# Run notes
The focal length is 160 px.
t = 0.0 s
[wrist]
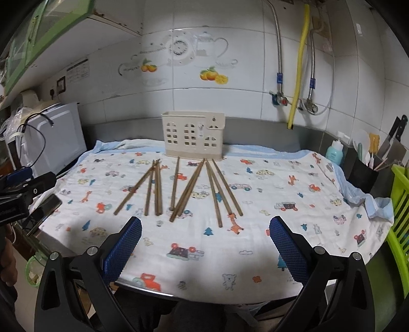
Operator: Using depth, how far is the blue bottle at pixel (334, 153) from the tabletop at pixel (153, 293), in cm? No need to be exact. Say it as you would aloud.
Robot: sixty-three centimetres
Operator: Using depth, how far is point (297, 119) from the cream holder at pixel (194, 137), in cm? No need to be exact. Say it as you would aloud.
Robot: forty-three centimetres
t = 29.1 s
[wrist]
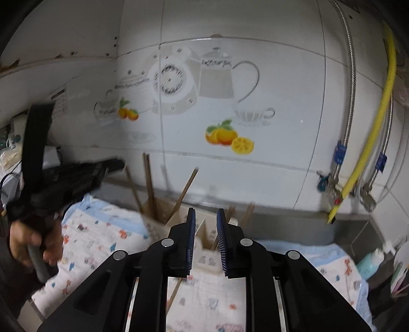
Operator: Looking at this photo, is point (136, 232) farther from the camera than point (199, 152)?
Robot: yes
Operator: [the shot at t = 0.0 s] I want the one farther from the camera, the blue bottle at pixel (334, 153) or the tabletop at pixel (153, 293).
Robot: the blue bottle
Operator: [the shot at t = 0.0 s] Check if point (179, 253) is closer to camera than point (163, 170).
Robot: yes
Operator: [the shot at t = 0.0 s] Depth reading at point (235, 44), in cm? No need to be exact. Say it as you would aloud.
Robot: forty-one centimetres
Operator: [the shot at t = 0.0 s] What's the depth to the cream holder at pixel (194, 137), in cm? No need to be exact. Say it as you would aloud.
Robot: forty-seven centimetres
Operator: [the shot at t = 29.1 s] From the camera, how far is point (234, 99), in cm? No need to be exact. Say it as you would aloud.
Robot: twenty-seven centimetres
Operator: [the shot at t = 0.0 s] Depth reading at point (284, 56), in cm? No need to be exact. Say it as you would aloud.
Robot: forty centimetres
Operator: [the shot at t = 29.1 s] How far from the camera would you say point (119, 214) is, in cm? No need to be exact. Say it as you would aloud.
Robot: forty-four centimetres
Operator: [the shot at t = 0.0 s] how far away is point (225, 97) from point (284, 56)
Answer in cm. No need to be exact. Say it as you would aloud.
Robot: twenty-nine centimetres
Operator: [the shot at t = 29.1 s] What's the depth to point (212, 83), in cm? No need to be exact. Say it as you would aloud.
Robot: twenty-six centimetres
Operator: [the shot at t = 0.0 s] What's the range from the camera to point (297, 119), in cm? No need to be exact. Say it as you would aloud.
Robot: fifty-three centimetres
